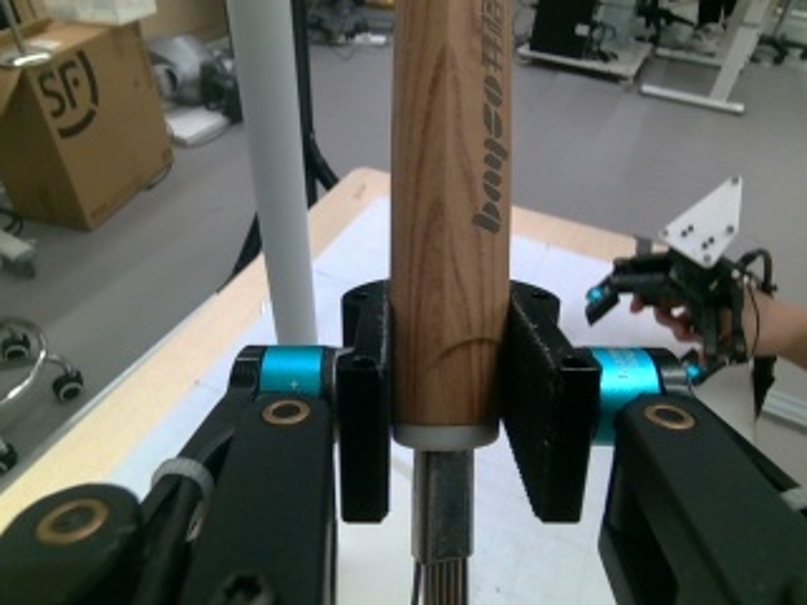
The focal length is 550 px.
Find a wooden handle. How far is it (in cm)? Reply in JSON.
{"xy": [455, 31], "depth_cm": 9.1}
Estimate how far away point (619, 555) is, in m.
0.073
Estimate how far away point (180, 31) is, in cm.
275.7
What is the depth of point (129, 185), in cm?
187.6
